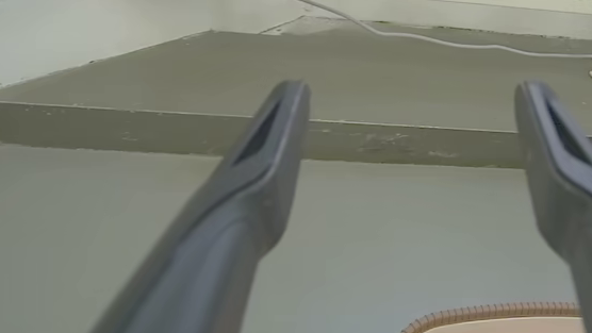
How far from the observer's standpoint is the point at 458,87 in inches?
32.61

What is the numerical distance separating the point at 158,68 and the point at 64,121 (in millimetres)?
150

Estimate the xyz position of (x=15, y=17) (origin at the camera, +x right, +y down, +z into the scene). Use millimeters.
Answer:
(-373, -202, 735)

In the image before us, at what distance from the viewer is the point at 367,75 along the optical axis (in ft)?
2.771

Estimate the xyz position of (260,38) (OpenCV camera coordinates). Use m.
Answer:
(-0.064, -0.228, 0.925)

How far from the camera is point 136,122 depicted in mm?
776

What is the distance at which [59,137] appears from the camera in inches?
31.68

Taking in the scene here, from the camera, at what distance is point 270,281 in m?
0.649

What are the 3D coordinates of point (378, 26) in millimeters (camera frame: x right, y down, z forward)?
(160, -277, 992)

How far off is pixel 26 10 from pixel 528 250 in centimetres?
74.7

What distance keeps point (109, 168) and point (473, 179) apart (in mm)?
523

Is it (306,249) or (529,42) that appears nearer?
(306,249)

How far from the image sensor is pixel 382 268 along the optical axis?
0.660 meters

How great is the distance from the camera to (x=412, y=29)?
0.982 metres

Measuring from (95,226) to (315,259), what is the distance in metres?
0.276

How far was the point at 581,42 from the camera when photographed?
0.961 m

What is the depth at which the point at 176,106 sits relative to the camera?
77.2cm

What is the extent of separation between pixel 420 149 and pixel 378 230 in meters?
0.149

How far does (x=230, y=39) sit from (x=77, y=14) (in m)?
0.240
